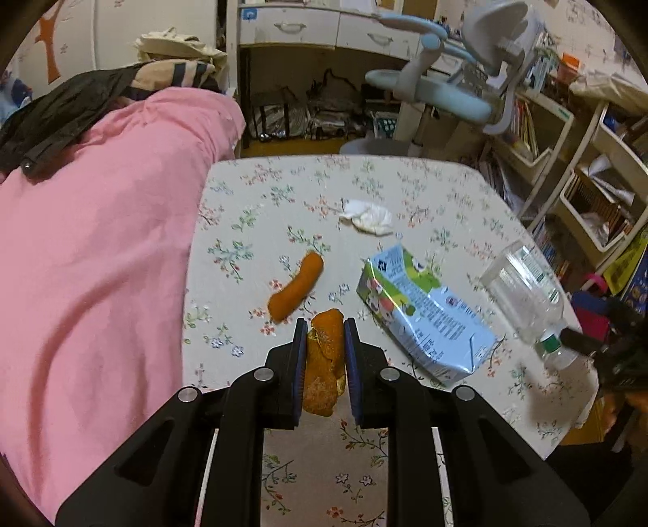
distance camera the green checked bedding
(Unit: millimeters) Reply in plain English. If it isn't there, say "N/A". N/A
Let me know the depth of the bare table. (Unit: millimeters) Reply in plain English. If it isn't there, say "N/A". N/A
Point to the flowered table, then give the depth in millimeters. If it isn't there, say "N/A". column 425, row 190, 357 millimetres
